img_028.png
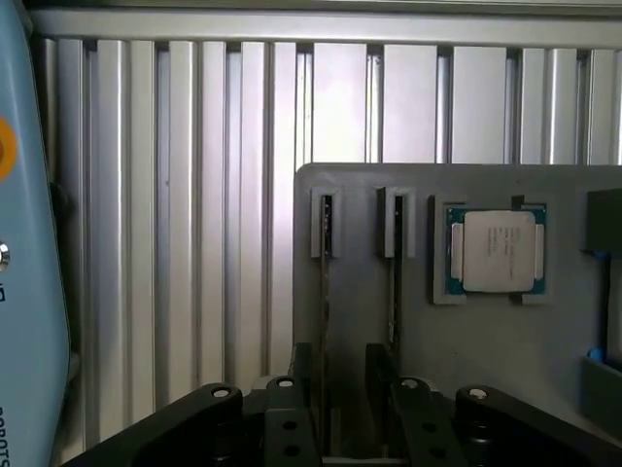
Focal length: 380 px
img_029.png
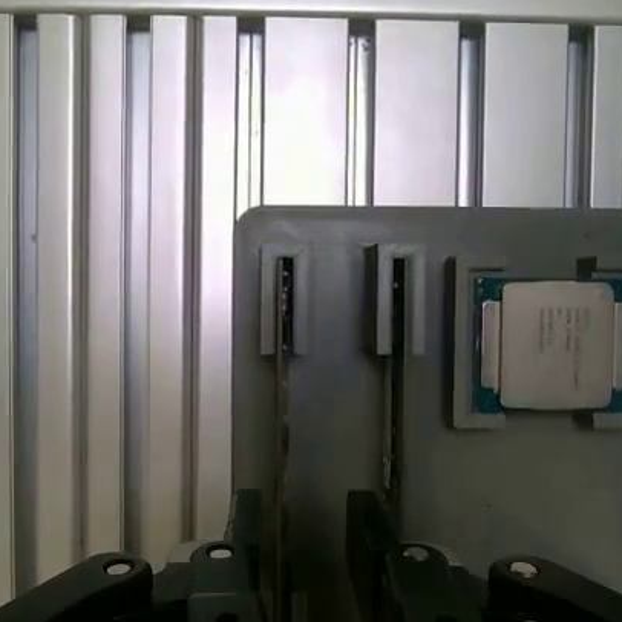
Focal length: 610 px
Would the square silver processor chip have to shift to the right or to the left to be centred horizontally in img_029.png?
left
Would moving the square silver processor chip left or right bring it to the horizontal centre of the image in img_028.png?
left
